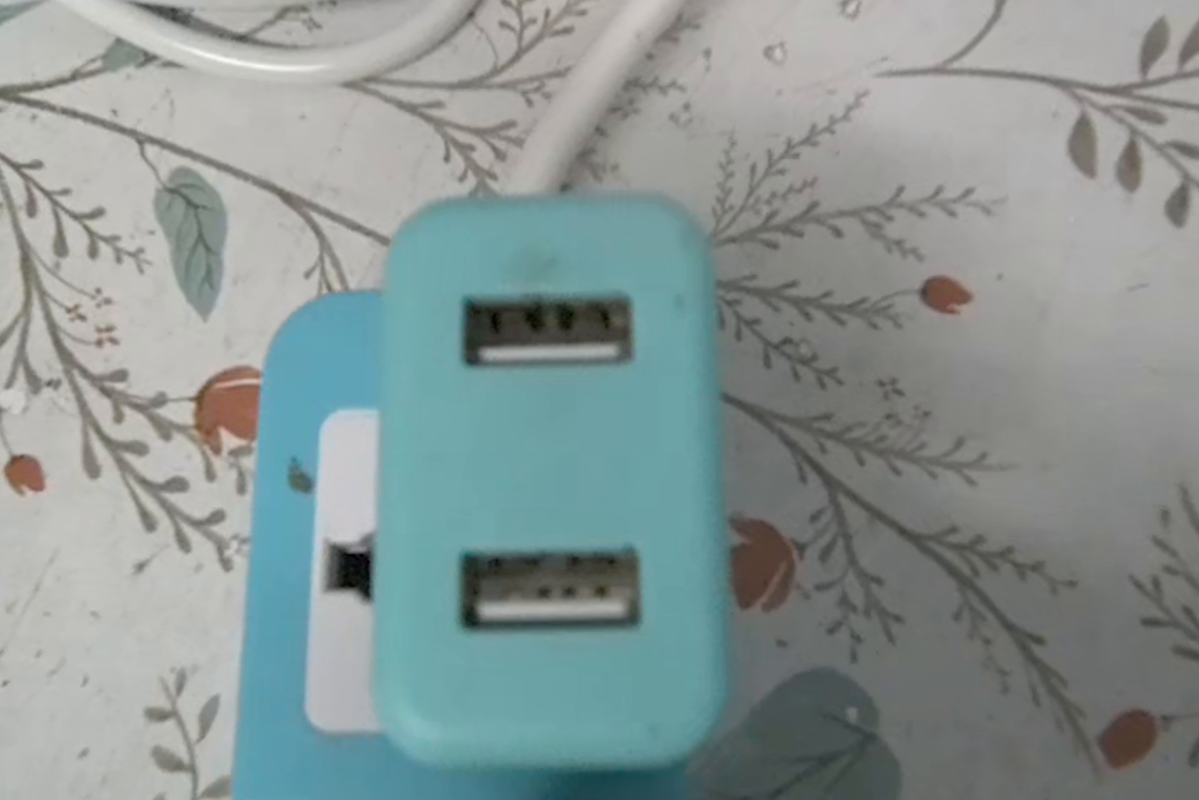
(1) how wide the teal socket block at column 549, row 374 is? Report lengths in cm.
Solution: 2.5 cm.
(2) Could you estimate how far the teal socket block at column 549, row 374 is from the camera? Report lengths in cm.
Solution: 8.3 cm.
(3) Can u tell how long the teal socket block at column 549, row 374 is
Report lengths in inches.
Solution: 1.6 in.
